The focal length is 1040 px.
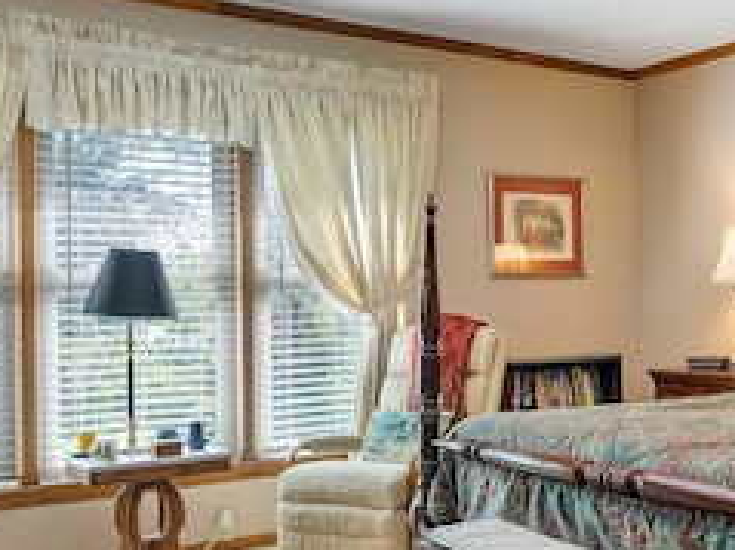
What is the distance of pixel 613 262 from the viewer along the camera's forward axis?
6147 mm

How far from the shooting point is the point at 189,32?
5.10 meters

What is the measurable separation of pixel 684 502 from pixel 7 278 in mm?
3227

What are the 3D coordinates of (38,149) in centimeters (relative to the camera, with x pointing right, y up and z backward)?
(-134, 53, -481)

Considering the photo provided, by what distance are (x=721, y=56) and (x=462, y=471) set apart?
317 centimetres

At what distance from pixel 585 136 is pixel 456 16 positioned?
4.30 feet

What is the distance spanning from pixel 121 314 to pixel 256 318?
2.89 feet

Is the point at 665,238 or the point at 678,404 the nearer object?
the point at 678,404

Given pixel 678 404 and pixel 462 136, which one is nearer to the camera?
pixel 678 404

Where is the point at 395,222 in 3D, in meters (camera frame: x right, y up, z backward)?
(0.17, 0.27, -5.41)

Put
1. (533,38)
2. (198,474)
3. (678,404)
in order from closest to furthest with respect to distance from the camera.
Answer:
(678,404)
(198,474)
(533,38)

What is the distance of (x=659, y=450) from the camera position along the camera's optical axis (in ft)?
8.98

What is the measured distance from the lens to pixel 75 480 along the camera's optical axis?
457 cm

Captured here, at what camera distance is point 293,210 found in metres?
5.17

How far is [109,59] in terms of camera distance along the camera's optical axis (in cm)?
487

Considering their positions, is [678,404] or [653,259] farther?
[653,259]

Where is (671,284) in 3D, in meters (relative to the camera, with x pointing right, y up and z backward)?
(1.80, -0.05, -5.93)

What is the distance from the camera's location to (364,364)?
5330 mm

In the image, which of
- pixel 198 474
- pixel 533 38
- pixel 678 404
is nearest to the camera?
pixel 678 404

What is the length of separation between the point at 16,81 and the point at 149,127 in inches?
21.2

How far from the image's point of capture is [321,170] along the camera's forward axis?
5.24m

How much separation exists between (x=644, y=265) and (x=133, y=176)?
2.95 metres

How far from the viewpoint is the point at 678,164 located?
5895 mm
